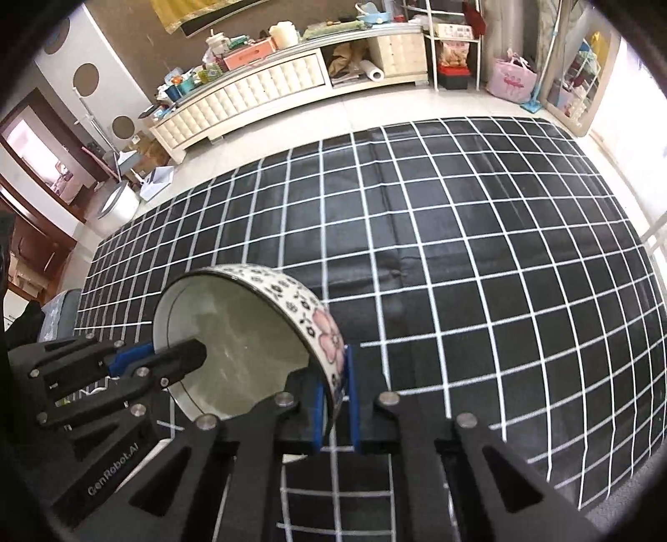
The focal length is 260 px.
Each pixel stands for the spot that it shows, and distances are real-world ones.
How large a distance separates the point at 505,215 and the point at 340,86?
132.3 centimetres

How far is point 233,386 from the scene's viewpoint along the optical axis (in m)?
0.140

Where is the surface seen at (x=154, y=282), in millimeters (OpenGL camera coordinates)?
(-269, -1, -317)

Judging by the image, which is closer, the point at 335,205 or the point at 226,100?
the point at 335,205

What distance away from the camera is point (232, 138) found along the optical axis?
124.9 cm

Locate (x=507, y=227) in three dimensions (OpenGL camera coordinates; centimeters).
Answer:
(18.4, 5.8, -22.1)

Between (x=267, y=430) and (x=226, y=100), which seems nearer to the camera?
(x=267, y=430)

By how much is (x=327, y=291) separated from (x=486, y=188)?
0.719ft

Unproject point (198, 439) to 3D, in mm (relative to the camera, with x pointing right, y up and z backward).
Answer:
(-40, -47, -57)

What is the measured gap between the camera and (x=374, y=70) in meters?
1.004

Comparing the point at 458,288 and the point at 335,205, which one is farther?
the point at 335,205

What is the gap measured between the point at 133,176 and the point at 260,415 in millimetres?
1851

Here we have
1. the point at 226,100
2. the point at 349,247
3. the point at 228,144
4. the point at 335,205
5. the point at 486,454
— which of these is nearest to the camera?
the point at 486,454

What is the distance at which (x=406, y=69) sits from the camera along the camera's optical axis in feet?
3.246

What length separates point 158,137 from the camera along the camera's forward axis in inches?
43.85

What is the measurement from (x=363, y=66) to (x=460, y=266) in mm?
1470

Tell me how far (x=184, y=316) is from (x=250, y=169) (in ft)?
1.016

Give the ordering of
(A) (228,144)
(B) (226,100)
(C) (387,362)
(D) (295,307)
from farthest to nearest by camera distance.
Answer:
(A) (228,144), (B) (226,100), (C) (387,362), (D) (295,307)

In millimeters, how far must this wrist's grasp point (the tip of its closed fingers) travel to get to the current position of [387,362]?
90

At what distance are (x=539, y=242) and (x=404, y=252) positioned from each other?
155 millimetres

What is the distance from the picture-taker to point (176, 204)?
386 mm

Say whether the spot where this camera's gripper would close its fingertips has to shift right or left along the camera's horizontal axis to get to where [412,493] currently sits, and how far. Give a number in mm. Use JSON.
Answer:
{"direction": "right", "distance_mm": 16}

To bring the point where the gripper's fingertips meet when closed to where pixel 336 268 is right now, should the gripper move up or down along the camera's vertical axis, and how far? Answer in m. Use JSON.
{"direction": "up", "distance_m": 0.050}

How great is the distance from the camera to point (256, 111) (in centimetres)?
114.6

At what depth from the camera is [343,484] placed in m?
0.165

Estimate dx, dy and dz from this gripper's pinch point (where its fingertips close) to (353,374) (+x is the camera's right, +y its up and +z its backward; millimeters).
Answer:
(6, 1, 36)

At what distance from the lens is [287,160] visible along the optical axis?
0.346 m
